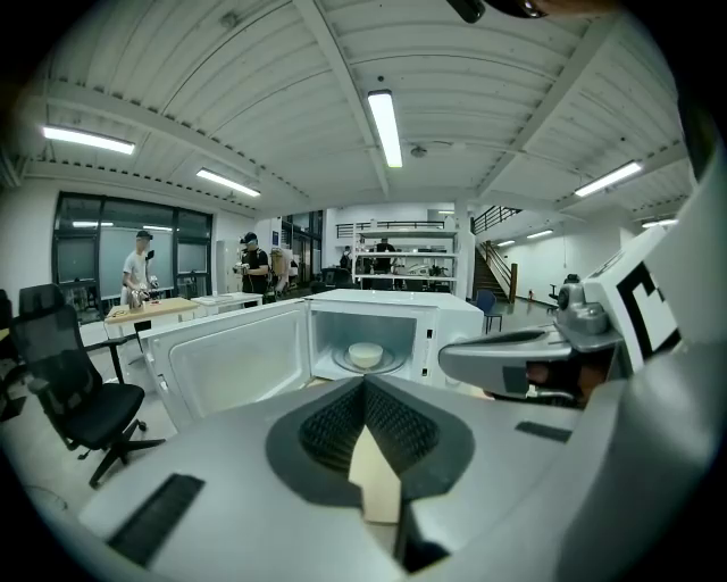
Which is more close to camera, the point at (437, 277) or the pale bowl near (366, 356)? The pale bowl near (366, 356) is nearer the lens.
i need the depth for the point at (262, 213)
I need it in cm. About 417 centimetres from the camera.
Give me the range from the camera to the point at (437, 283). I need it in cm. Close to 355 centimetres.
Depth to the point at (511, 372), please. I need it in cm. Its depth is about 8 centimetres.
Looking at this photo, what's the depth of the point at (344, 362)? I need it in cm. Its depth is about 53 centimetres.
Give me the direct distance from the point at (437, 277) to the point at (501, 413). I need it in cm. approx 323 centimetres
